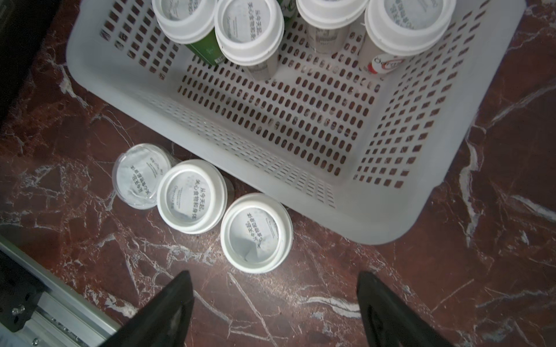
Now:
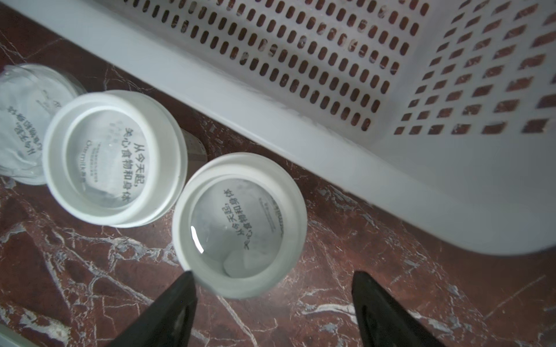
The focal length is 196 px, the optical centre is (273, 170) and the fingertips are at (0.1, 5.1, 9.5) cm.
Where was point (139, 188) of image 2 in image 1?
[202, 212]
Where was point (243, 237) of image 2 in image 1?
[257, 241]
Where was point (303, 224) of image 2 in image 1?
[290, 234]
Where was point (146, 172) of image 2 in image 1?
[206, 203]
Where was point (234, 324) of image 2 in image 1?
[249, 310]
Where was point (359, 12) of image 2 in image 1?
[330, 102]
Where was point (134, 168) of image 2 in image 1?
[199, 201]
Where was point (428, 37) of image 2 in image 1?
[374, 117]
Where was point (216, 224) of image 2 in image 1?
[242, 233]
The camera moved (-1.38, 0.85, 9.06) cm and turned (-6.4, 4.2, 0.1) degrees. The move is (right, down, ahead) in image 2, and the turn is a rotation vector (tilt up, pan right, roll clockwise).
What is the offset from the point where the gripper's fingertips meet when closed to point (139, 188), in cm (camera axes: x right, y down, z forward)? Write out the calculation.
In image 1: (202, 212)
Lens distortion: small
Corrected for the turn = (202, 212) rotated by (6.4, -4.2, -0.1) degrees = (187, 191)
Shift in x = 187 - 139 = 48 px
Pixels from centre = 187 - 273 = -86 px
Depth = (focal length × move right - pixels from centre × move ahead) / shift = (196 × (-1.38) - (-86) × 9.06) / 48 = (-270.48 - (-779.16)) / 48 = 508.68 / 48 = 10.6 cm
Right of the camera = (x - centre x) × depth / focal length = (139 - 273) × 10.6 / 196 = -7.2 cm
Down from the camera = (y - centre y) × depth / focal length = (188 - 170) × 10.6 / 196 = 1.0 cm
Offset = (right, down, depth) - fingertips = (-7.2, 1.0, 10.6) - (0.1, 5.1, 9.5) = (-7.3, -4.1, 1.1) cm
Between the fingers? no
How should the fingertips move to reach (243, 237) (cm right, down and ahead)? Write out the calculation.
In image 1: (257, 241)
Lens distortion: small, but non-square pixels can throw off triangulation
Depth ≈ 11.6 cm
Right of the camera ≈ -1.8 cm
Down from the camera ≈ 3.7 cm
Offset = (right, down, depth) - fingertips = (-1.8, 3.7, 11.6) - (0.1, 5.1, 9.5) = (-1.9, -1.4, 2.1) cm
Between the fingers? no
